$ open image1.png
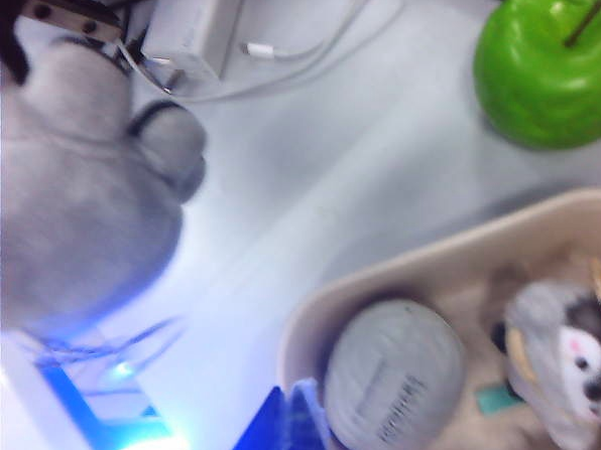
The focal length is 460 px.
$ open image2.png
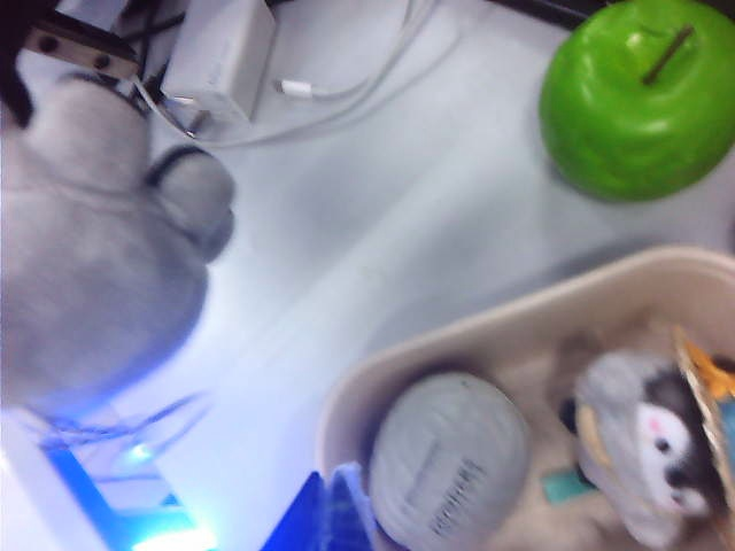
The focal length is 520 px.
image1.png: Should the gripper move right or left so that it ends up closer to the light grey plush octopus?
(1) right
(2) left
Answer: 2
